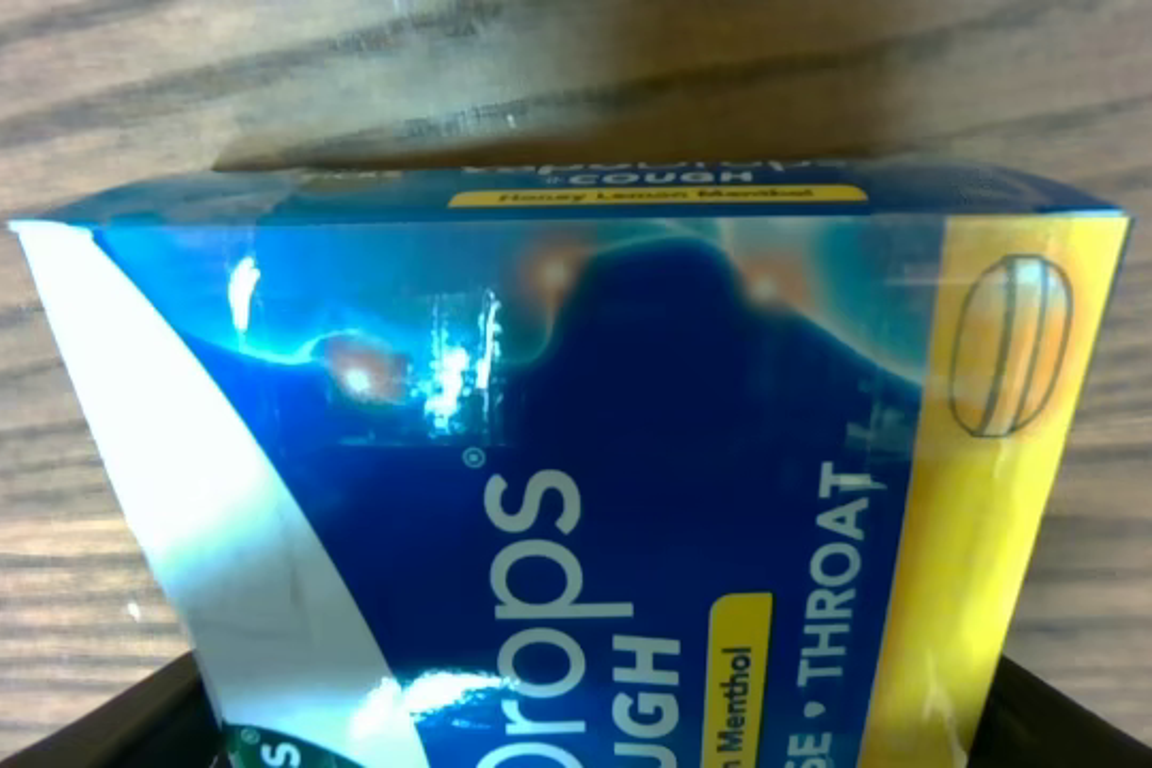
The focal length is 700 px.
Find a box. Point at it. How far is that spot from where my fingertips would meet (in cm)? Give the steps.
Where the fingertips would meet: at (589, 635), depth ~ 9.5 cm
Box: at (581, 438), depth ~ 5.3 cm
Forward = object depth - fingertip depth = 5.3 - 9.5 = -4.2 cm
Right of the fingertips ~ -0.1 cm
Down from the fingertips ~ -3.0 cm
Straight-line distance = sqrt(forward**2 + right**2 + down**2) = sqrt((-4.2)**2 + (-0.1)**2 + (-3.0)**2) = 5.2 cm
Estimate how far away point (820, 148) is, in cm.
7.1
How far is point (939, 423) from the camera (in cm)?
5.2
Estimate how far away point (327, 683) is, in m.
0.06
